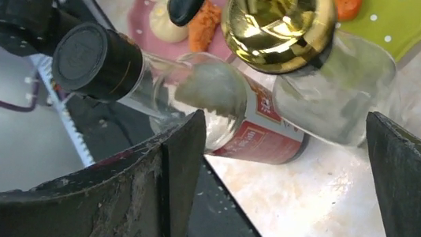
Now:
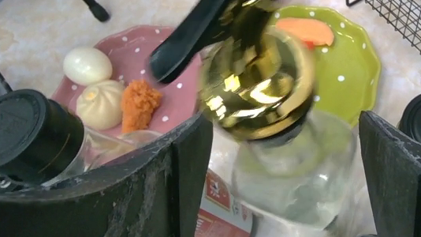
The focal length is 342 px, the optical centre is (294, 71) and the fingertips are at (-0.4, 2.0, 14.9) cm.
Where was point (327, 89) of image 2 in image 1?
[385, 8]
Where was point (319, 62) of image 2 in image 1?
out of view
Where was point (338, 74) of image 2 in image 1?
out of view
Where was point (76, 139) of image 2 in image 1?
[136, 65]
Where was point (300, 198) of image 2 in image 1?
[339, 119]
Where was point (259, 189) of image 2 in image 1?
[300, 111]
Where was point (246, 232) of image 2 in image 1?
[297, 141]
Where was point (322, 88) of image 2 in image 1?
[379, 7]
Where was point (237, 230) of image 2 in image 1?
[289, 140]
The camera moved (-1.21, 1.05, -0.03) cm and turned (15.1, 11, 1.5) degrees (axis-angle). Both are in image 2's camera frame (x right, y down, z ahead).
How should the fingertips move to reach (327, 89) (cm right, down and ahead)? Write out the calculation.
Same point in image 1: (385, 8)
Lens distortion: small
Without the rotation = (385, 8) rotated by (-15.1, -11, -1.5) degrees = (316, 98)
Parallax in x = 316 - 327 = -11 px
Pixels from centre = 316 - 294 = 22 px
Depth = (focal length · move right - pixels from centre · move ahead) / parallax = (342 · (-1.21) - 22 · (-0.03)) / (-11) = (-413.82 - (-0.66)) / (-11) = -413.16 / (-11) = 37.6 cm
Right of the camera = (x - centre x) · depth / focal length = (327 - 294) · 37.6 / 342 = 3.6 cm
Down from the camera = (y - centre y) · depth / focal length = (89 - 71) · 37.6 / 342 = 2.0 cm
Offset = (right, down, depth) - fingertips = (3.6, 2.0, 37.6) - (-0.4, 2.0, 14.9) = (4.0, 0.0, 22.7) cm
Is that point where the fingertips would close? no
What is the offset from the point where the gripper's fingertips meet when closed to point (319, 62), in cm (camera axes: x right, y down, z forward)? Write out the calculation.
Same point in image 1: out of view, so can't triangulate
Depth ≈ 40.1 cm
Right of the camera = (x - centre x) · depth / focal length = (319 - 294) · 40.1 / 342 = 2.9 cm
Down from the camera = (y - centre y) · depth / focal length = (62 - 71) · 40.1 / 342 = -1.1 cm
Offset = (right, down, depth) - fingertips = (2.9, -1.1, 40.1) - (-0.4, 2.0, 14.9) = (3.3, -3.1, 25.2) cm
Is that point where the fingertips would close? no
